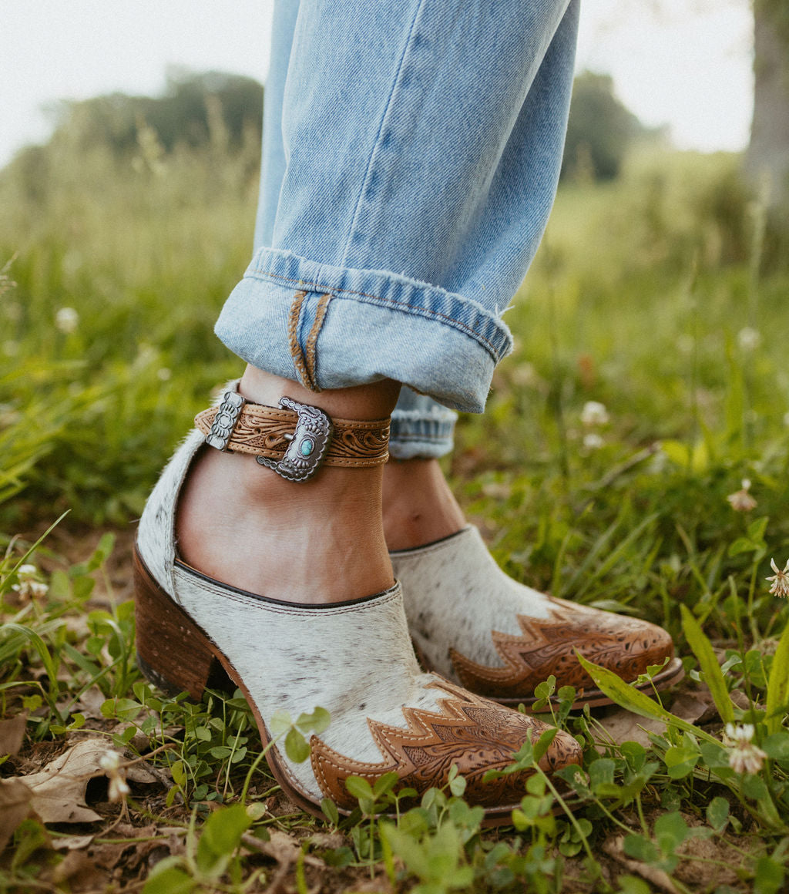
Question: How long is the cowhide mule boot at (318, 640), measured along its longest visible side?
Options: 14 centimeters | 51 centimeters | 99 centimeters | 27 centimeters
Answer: 27 centimeters

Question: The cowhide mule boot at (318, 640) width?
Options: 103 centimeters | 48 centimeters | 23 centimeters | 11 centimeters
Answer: 11 centimeters

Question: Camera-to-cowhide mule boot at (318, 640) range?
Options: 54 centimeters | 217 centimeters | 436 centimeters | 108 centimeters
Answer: 54 centimeters

